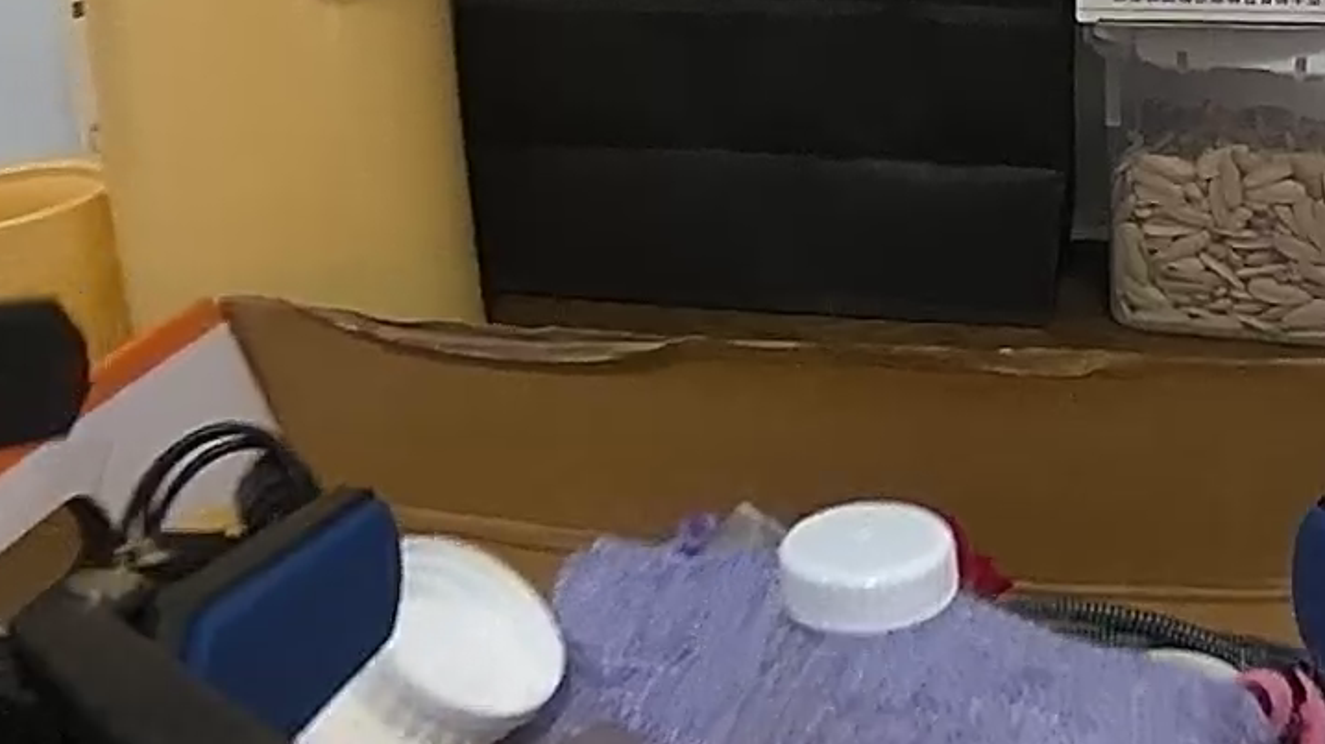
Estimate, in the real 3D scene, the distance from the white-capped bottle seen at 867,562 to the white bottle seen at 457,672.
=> My estimate is 7.8 cm.
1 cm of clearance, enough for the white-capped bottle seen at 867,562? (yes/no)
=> No
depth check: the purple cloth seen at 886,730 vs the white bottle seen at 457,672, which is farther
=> The white bottle.
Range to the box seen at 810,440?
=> 35.0 cm.
